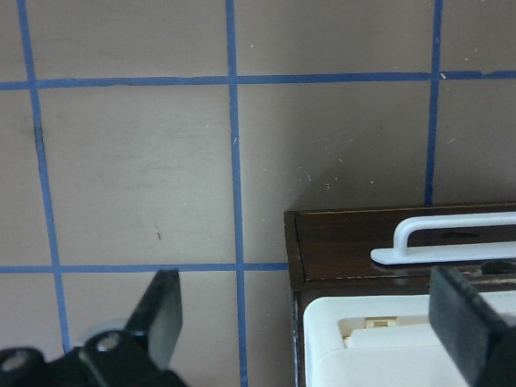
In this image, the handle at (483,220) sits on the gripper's right.
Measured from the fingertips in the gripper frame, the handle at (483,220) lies 0.166 m right, 0.047 m down and 0.206 m forward.
